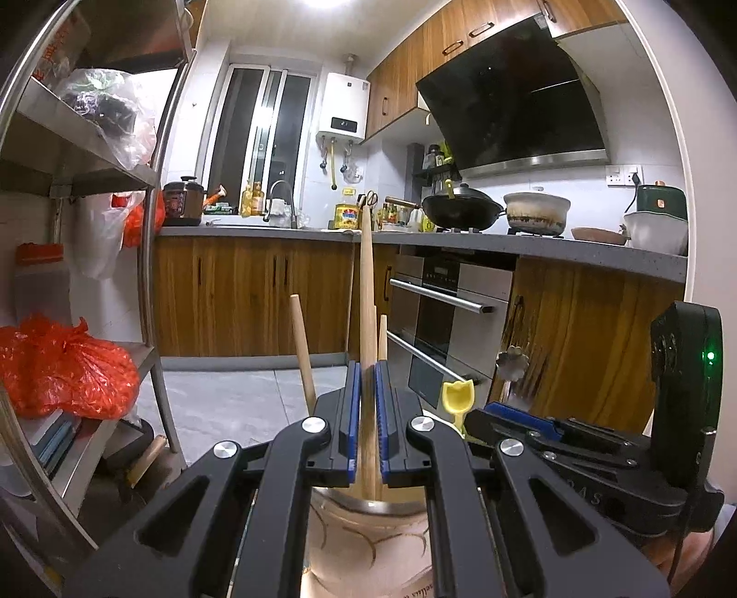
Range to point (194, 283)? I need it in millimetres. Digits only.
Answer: 1264
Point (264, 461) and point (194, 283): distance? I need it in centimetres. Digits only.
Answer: 146.9
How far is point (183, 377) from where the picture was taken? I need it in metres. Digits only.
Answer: 1.272
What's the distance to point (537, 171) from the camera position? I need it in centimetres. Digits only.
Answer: 103.7
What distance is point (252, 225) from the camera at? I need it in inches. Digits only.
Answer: 68.4
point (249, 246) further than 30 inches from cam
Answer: Yes.
